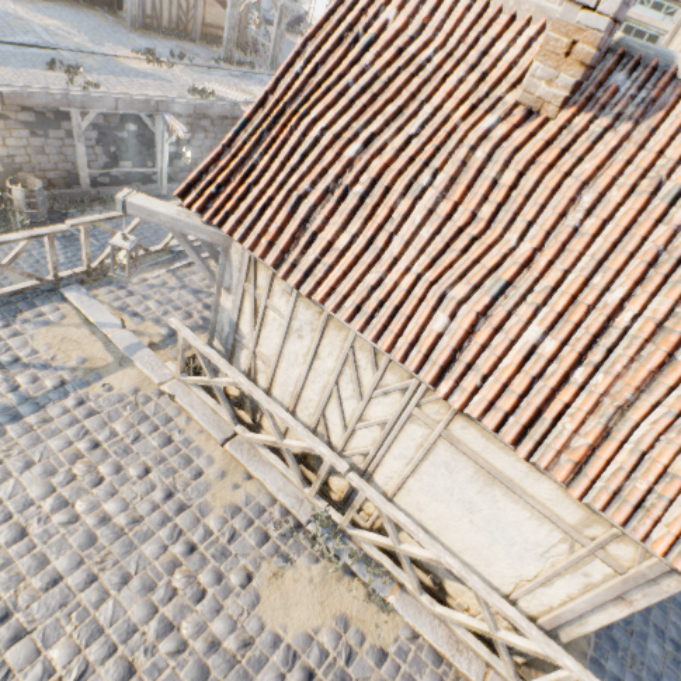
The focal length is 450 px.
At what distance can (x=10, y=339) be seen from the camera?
698cm

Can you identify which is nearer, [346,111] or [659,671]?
[346,111]

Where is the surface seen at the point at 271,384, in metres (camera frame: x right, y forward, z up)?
(-0.98, 6.37, -0.63)

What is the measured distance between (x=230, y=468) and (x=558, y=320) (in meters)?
4.73

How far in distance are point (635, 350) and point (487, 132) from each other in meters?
2.80

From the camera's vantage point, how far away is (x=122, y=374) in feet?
23.4

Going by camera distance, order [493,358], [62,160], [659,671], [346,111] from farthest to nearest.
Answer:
[62,160] → [659,671] → [346,111] → [493,358]

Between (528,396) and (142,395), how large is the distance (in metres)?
5.56

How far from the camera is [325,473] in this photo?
5.92m

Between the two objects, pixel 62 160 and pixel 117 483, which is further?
pixel 62 160

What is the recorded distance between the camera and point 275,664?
16.0ft

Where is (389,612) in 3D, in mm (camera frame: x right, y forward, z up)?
(631, 5657, -3515)

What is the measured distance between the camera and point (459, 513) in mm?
5208

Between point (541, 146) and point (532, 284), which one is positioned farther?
point (541, 146)

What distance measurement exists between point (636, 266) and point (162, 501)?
241 inches

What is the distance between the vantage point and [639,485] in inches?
156

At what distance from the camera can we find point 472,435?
468 cm

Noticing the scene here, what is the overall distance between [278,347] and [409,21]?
171 inches

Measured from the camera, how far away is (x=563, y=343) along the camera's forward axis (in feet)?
14.4

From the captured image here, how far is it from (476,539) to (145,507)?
13.6 feet

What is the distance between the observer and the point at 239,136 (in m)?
5.83

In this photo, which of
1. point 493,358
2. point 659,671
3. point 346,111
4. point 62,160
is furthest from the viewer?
point 62,160

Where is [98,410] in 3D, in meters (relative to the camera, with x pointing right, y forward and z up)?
(-3.55, 6.53, -1.04)
